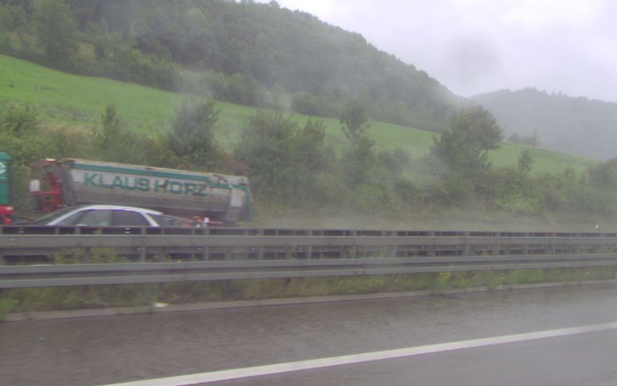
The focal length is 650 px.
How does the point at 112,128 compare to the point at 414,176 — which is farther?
the point at 414,176

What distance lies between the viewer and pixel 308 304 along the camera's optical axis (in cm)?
1229

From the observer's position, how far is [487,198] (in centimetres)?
5680

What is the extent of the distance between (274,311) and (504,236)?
7059mm

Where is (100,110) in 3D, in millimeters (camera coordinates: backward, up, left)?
(-36037, 4555, 11864)

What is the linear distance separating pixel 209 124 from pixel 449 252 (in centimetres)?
2705

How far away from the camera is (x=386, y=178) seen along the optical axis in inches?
1996

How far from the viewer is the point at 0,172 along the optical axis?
19.3m

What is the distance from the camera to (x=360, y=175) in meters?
48.3

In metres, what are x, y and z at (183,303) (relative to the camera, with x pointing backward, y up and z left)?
(-10.37, -1.74, 2.03)

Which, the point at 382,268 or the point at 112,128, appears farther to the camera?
the point at 112,128

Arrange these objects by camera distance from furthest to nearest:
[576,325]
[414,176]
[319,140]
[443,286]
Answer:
[414,176], [319,140], [443,286], [576,325]

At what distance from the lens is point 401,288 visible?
44.7 ft

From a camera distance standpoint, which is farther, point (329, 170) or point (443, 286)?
point (329, 170)

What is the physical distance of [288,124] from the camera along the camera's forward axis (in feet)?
140

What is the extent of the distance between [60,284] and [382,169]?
41857mm

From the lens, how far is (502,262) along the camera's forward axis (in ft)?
52.5

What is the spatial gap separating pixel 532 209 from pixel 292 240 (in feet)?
172

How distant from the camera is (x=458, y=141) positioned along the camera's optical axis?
5892 centimetres

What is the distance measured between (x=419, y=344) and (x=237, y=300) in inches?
157

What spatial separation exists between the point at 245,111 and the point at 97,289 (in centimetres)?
3874

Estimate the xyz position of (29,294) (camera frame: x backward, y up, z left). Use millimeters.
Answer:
(-9149, -1451, 4146)

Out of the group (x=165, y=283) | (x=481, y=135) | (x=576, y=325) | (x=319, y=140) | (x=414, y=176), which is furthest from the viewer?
(x=481, y=135)
